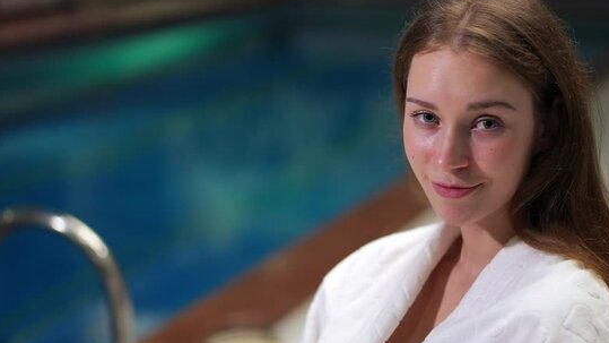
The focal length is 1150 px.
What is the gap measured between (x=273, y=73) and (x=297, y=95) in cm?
88

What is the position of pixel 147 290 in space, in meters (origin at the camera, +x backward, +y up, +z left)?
(-4.65, -0.48, 0.63)

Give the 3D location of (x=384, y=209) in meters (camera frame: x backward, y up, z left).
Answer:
(-4.40, -0.15, -0.31)

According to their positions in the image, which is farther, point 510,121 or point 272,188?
point 272,188

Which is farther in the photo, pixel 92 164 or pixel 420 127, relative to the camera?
pixel 92 164

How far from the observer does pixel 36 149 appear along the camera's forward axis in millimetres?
6825

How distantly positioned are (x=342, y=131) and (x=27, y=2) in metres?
3.66

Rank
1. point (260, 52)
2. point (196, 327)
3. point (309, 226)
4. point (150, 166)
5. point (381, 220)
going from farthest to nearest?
point (260, 52) → point (150, 166) → point (309, 226) → point (381, 220) → point (196, 327)

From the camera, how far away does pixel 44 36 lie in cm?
941

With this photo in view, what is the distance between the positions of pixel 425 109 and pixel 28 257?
3.94 metres

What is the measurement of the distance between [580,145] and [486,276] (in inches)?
6.9

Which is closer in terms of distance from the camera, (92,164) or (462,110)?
(462,110)

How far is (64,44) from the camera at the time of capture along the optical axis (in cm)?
951

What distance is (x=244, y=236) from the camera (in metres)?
5.26

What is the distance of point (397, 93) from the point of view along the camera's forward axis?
1385mm

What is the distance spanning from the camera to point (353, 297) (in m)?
1.46

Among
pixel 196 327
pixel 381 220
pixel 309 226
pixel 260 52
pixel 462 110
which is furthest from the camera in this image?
pixel 260 52

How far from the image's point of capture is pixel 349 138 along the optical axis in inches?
283

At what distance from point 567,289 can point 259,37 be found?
10333 mm

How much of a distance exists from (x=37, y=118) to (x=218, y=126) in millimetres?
1196

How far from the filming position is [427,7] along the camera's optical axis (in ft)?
4.43

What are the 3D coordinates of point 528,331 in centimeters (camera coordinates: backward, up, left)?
(-113, -16, -22)

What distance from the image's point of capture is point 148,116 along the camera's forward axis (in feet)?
25.9
